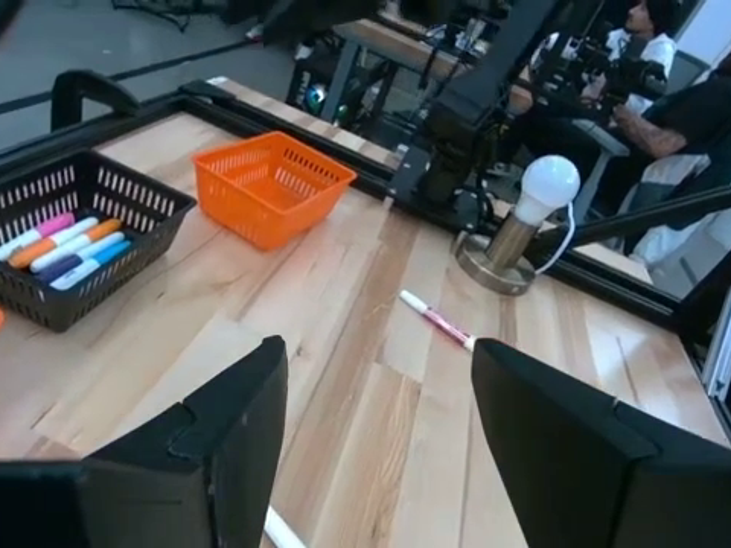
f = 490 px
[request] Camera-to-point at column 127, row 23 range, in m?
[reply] 3.458
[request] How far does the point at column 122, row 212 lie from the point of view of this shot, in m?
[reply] 0.414
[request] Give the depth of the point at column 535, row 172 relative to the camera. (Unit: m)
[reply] 0.537
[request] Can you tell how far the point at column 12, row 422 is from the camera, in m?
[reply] 0.263
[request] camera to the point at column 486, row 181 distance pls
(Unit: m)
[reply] 0.638
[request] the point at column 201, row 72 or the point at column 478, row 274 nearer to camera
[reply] point at column 478, row 274
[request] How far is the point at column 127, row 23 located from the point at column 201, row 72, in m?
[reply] 0.901
